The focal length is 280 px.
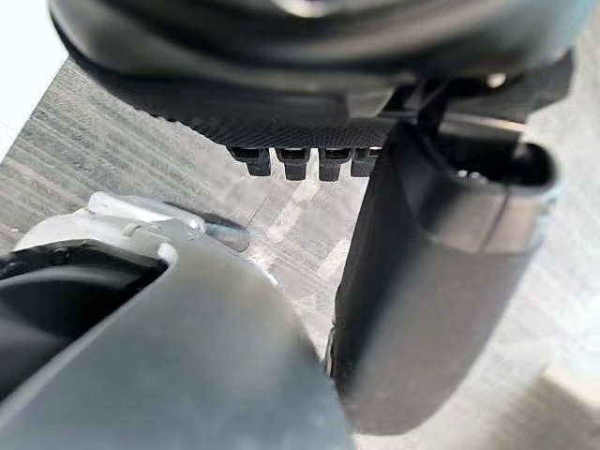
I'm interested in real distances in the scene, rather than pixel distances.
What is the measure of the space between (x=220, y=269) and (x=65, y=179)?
1.981ft

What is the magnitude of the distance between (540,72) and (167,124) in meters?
0.63

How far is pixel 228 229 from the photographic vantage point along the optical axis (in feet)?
1.97

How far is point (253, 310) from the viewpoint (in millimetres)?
92

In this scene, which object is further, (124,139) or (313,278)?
(313,278)

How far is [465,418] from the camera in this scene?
908mm

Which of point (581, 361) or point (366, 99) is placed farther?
point (581, 361)

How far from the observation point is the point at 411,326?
5.9 cm

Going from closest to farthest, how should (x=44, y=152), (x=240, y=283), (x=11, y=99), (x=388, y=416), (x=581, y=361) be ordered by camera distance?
1. (x=388, y=416)
2. (x=240, y=283)
3. (x=11, y=99)
4. (x=44, y=152)
5. (x=581, y=361)

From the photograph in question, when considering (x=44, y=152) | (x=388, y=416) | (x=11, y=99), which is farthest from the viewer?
(x=44, y=152)

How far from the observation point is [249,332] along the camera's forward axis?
0.270ft

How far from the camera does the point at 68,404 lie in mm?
53

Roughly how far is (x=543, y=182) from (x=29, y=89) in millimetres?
670

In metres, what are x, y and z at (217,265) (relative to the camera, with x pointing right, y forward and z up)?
(-0.042, 0.122, -0.013)

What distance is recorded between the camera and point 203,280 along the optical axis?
0.10 meters

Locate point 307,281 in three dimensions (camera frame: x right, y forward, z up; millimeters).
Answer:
(-18, 685, -110)

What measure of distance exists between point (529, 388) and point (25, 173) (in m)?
1.49

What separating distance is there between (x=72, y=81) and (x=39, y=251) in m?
0.57

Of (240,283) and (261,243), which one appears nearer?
(240,283)

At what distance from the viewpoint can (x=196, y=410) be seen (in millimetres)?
62

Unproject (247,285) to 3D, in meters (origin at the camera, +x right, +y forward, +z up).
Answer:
(-0.027, 0.113, -0.020)

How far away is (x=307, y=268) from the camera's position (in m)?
0.68
